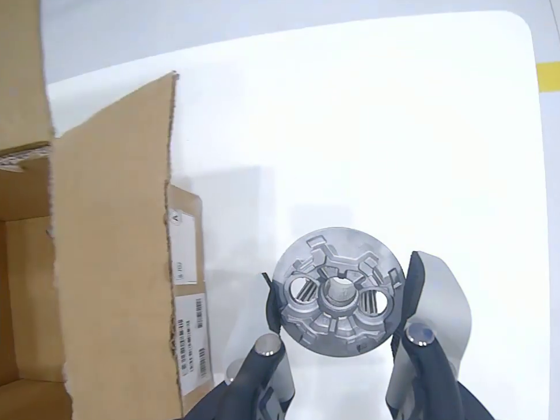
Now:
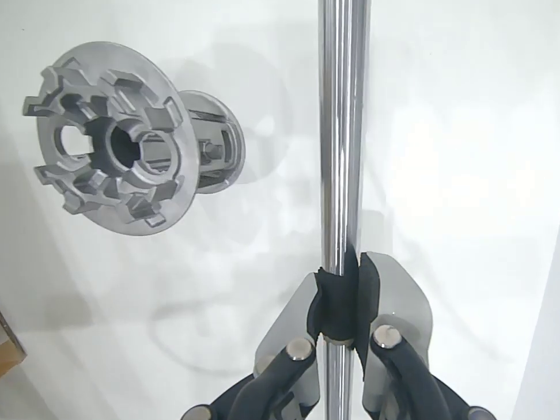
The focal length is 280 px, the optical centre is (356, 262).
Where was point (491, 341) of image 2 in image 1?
[526, 381]
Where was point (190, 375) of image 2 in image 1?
[341, 408]
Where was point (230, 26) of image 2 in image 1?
[407, 230]
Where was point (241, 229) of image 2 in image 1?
hidden
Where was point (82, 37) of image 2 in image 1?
[340, 225]
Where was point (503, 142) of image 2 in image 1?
[518, 278]
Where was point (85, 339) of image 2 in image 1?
hidden
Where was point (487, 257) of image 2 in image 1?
[518, 331]
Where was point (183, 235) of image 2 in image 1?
hidden
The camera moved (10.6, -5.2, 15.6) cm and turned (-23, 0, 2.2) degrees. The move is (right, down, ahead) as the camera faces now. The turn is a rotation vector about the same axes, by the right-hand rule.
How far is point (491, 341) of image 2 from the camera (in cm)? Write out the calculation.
In image 1: (526, 381)
Lens distortion: small
With the camera's turn undone = (526, 381) rotated by (23, 0, -2.2) degrees = (515, 256)
Disparity in y = 256 - 341 = -85 px
Pixels from centre = 256 - 262 = -6 px
Depth = (focal length * move down - pixels from centre * move ahead) / disparity = (280 * (-5.2) - (-6) * 15.6) / (-85) = (-1456 - (-93.6)) / (-85) = -1362.4 / (-85) = 16.0 cm
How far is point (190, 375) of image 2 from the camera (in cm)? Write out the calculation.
In image 1: (341, 408)
Lens distortion: small
With the camera's turn undone = (341, 408) rotated by (23, 0, -2.2) degrees = (346, 285)
Disparity in x = 346 - 190 = 156 px
Pixels from centre = 346 - 356 = -10 px
Depth = (focal length * move right - pixels from centre * move ahead) / disparity = (280 * 10.6 - (-10) * 15.6) / 156 = (2968 - (-156)) / 156 = 3124 / 156 = 20.0 cm
